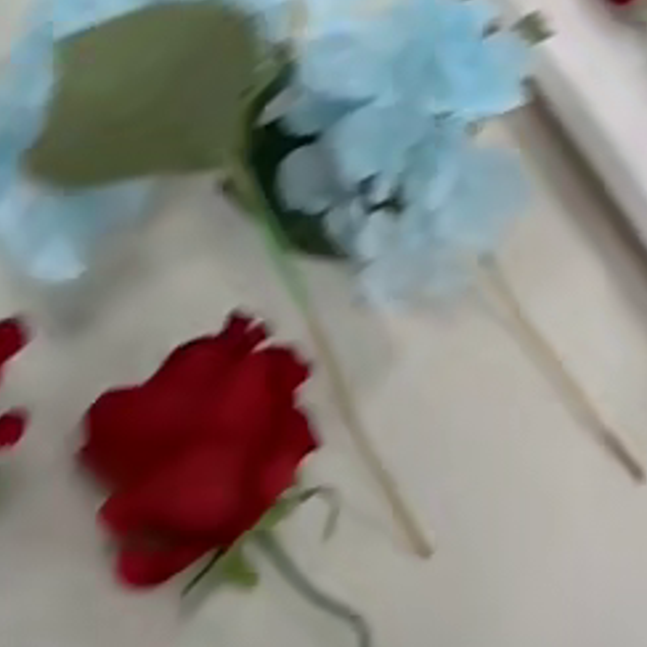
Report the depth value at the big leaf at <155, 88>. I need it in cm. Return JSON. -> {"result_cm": 31.1}
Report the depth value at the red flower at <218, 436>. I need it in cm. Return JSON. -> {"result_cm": 33.4}
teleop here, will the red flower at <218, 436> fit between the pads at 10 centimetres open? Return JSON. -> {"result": true}
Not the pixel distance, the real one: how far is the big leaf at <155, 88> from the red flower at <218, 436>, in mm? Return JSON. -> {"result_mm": 112}
